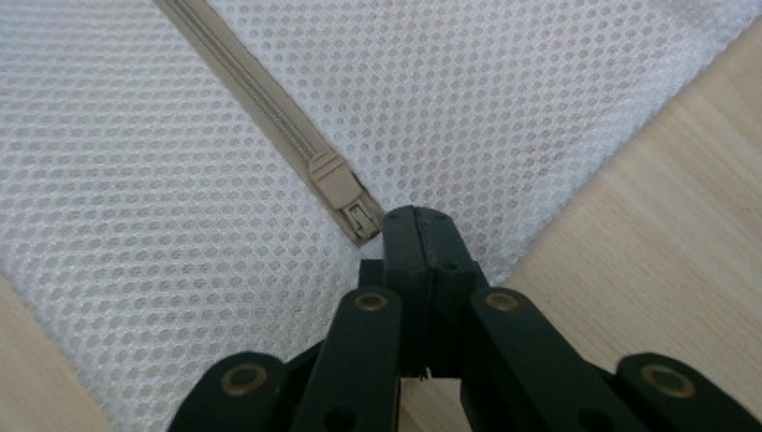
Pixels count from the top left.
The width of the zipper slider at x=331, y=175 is 0.011 meters.
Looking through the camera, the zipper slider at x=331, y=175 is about 0.116 meters away.
